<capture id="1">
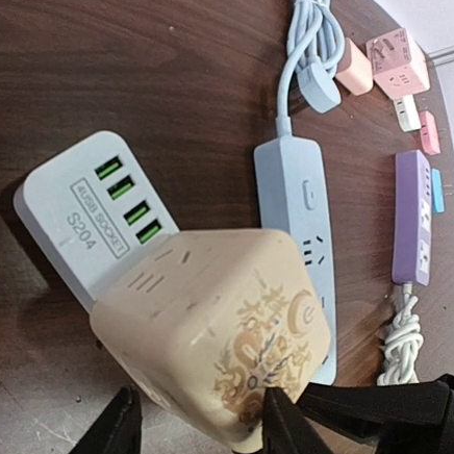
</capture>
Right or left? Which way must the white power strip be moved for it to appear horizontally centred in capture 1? Right.
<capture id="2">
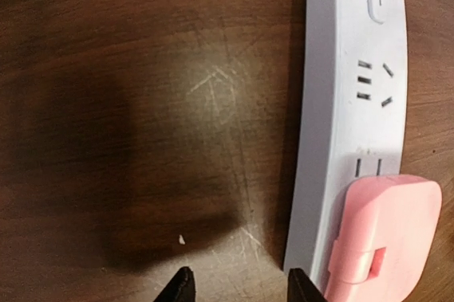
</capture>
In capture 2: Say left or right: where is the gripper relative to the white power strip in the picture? Left.
